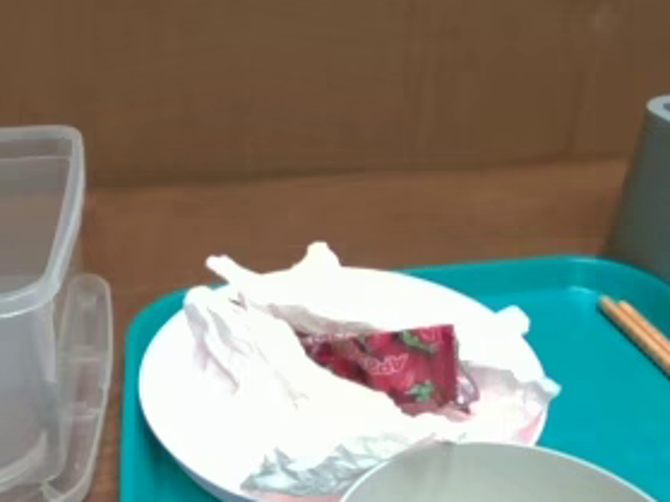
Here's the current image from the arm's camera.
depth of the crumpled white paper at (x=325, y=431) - 301 mm.
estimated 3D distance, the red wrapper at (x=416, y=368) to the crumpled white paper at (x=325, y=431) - 43 mm.
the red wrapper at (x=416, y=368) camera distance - 306 mm.
